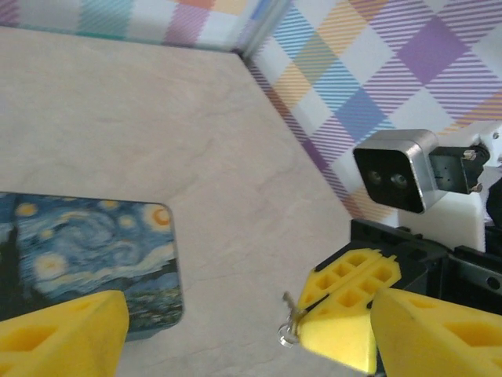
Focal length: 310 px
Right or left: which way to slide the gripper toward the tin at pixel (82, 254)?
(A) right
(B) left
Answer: B
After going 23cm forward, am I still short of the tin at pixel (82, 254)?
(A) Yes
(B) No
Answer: B
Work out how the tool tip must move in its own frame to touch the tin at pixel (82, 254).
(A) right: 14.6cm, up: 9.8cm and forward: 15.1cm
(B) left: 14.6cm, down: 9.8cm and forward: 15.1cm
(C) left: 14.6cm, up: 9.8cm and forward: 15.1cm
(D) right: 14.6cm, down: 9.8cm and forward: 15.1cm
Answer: B
